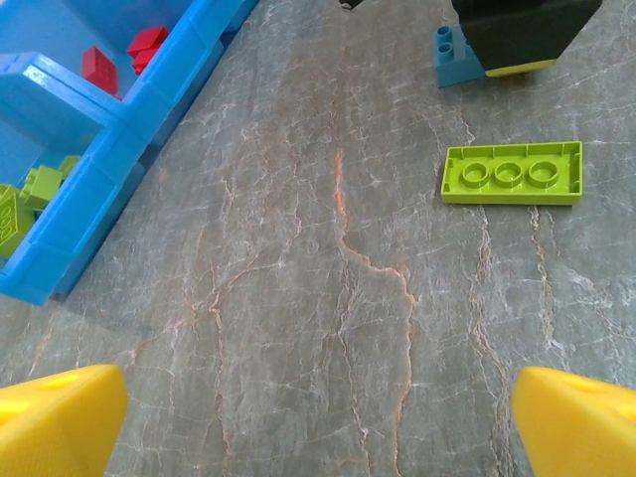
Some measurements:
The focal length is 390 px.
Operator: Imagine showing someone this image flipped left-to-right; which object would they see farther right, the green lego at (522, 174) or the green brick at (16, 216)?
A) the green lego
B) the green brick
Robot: B) the green brick
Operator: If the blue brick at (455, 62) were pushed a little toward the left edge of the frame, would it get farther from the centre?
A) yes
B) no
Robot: B) no
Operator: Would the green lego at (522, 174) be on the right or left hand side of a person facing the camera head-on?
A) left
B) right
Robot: A) left
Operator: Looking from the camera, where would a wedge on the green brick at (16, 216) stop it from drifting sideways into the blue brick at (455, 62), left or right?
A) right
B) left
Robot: A) right
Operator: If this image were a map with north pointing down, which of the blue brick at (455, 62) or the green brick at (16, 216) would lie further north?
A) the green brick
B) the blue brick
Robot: A) the green brick
